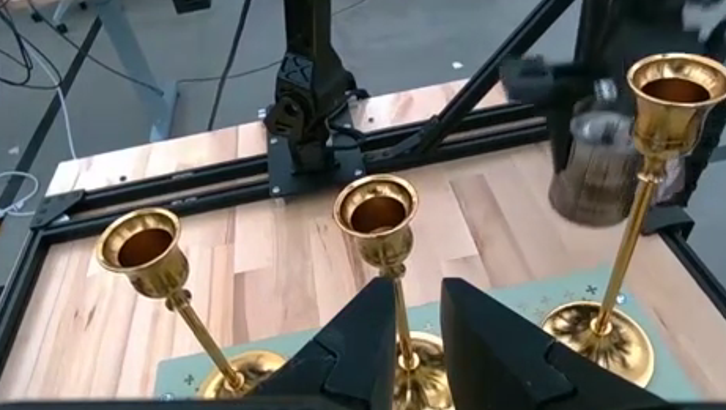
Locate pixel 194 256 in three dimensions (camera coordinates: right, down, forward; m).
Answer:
(-0.205, 0.063, 0.624)

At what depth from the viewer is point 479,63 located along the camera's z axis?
2501 mm

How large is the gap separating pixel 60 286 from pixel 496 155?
575 mm

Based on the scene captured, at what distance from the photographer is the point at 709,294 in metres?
0.491

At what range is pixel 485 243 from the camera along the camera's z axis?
579 millimetres

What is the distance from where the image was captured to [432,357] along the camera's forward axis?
12.67 inches

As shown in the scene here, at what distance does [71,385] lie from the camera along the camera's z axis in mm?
514

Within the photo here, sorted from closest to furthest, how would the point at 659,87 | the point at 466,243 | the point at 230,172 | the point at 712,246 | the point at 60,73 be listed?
the point at 659,87, the point at 466,243, the point at 230,172, the point at 712,246, the point at 60,73

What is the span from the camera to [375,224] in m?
0.209

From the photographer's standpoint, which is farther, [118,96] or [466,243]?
[118,96]

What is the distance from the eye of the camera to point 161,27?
3.285 metres

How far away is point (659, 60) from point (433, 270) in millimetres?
399

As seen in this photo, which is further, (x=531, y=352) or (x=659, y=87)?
(x=659, y=87)

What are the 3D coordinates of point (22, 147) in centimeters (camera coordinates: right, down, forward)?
(-166.6, -28.1, 252.0)

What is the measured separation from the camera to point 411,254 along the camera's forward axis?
0.582m

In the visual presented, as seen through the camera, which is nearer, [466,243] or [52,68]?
[466,243]

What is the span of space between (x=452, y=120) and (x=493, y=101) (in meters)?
0.143

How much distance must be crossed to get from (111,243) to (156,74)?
9.595ft

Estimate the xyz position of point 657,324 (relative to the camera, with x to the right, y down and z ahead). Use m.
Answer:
(0.282, 0.114, 0.476)

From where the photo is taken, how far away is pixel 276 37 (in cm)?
297.0

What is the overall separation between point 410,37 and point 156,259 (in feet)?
9.112

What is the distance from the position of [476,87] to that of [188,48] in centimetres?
276.6

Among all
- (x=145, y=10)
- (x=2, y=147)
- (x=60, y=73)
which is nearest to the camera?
(x=2, y=147)
